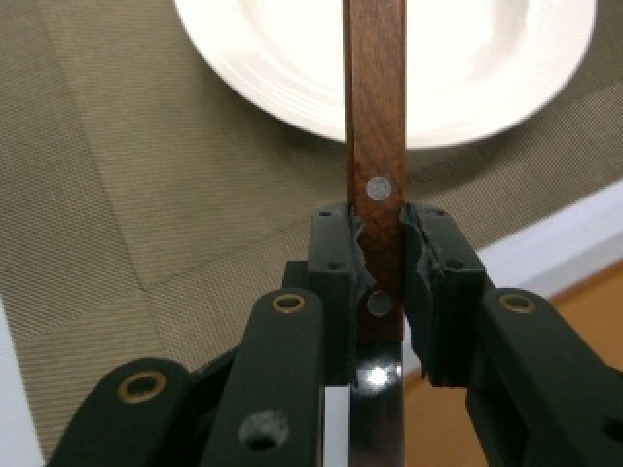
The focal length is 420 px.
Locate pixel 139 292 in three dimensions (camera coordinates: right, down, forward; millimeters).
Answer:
(-77, 27, 195)

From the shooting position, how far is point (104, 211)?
0.679 ft

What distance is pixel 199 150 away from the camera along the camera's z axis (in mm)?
217

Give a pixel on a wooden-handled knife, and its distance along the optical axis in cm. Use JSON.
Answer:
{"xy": [376, 117], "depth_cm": 9.3}

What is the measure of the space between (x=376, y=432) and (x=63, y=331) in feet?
0.51

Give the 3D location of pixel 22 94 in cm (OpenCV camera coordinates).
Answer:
(-15.0, -7.2, 22.7)

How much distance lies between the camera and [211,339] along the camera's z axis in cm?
18.8

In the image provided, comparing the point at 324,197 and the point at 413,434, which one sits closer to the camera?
the point at 413,434

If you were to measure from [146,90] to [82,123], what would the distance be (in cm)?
3.6

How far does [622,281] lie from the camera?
19.1 cm

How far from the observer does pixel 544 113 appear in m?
0.23

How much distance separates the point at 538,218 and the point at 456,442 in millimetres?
114

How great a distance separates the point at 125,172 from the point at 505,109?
183 mm

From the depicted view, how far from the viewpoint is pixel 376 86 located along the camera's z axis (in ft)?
0.31

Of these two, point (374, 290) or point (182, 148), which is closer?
point (374, 290)

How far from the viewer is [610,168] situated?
0.703 ft

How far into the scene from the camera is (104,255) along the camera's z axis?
20.0 centimetres

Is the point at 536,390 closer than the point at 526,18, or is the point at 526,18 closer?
the point at 536,390
